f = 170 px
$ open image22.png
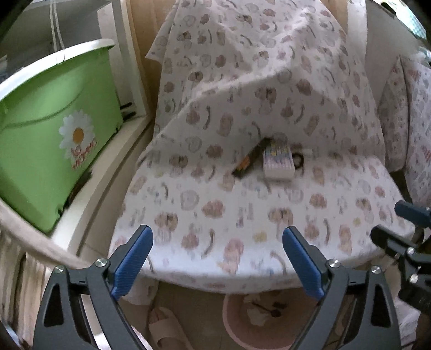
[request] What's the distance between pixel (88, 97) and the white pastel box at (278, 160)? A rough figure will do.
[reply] Somewhere around 42 cm.
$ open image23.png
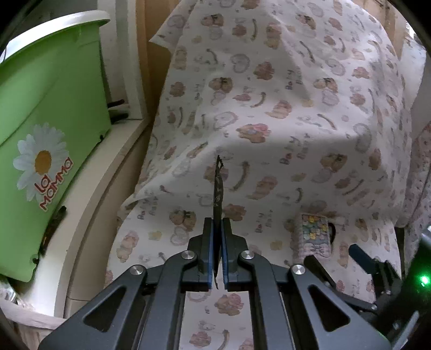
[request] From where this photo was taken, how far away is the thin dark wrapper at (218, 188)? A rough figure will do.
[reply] Around 11 cm.
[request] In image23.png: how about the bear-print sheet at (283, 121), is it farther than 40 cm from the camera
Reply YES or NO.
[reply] NO
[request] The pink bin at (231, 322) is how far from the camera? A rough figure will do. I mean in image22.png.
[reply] The depth is 29 cm.
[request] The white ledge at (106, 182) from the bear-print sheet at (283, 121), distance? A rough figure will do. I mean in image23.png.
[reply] approx 29 cm
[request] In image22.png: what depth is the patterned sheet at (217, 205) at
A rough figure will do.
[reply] About 26 cm.
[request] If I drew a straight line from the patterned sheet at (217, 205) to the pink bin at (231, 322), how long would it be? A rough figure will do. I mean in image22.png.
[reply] Close to 30 cm.
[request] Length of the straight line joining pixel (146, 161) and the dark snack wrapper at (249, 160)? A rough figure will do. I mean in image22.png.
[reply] Just about 20 cm.
